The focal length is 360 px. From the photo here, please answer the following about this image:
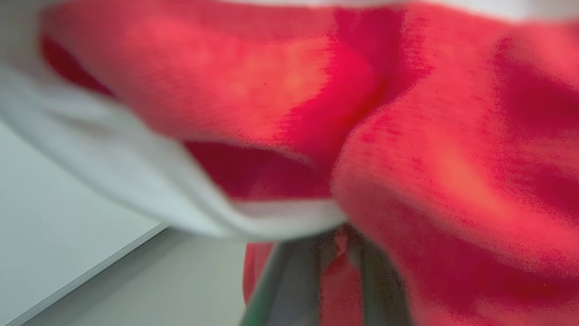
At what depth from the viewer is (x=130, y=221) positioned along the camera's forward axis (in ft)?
2.165

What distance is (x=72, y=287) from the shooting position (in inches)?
25.68

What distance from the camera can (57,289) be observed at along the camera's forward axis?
2.034 ft

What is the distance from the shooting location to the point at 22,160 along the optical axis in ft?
1.663

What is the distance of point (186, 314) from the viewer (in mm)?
637

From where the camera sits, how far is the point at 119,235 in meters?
0.660

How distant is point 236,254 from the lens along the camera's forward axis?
726mm

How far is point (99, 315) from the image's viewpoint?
65.2cm

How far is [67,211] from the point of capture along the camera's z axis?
1.884 feet
